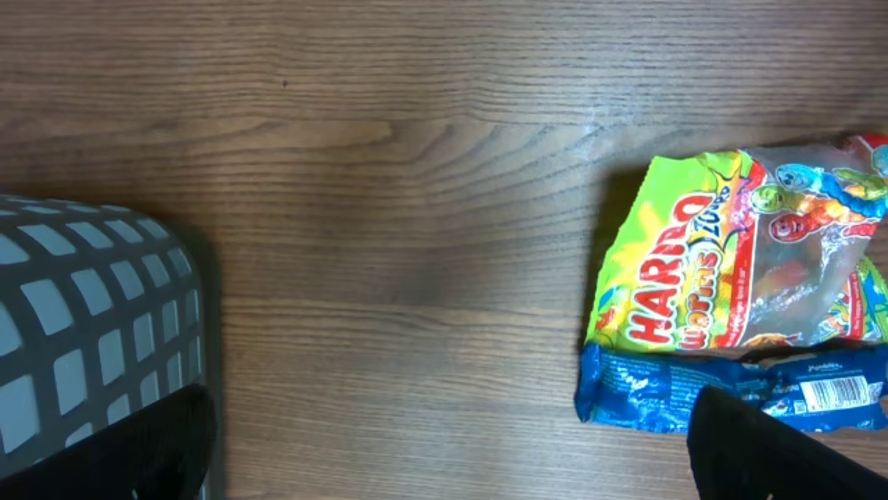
how far forward must the claw go to be level with the grey lattice plastic basket at (103, 347)
In millimeters, please. 86
State the distance between the gripper fingertips and the blue packet at (827, 384). In millimeters, please. 285
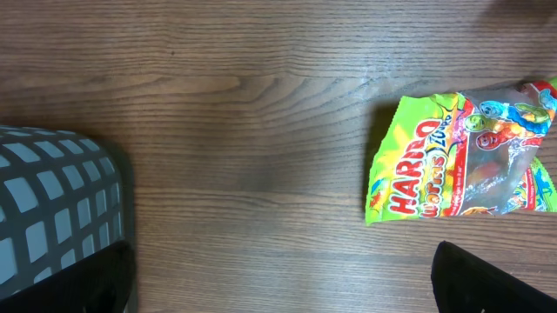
how far forward must the claw go to be level with the packet at (453, 159)
In millimeters, please. 167
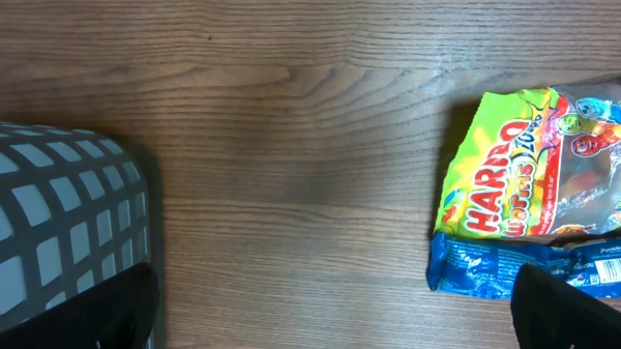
how far forward must the claw go to be level with the grey lattice plastic basket at (75, 221)
In millimeters, please. 90
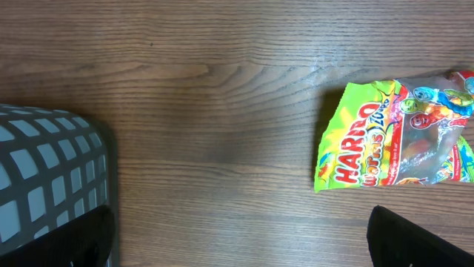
how far forward must the claw go to be level with the grey lattice plastic basket at (56, 173)
In millimeters, please. 93
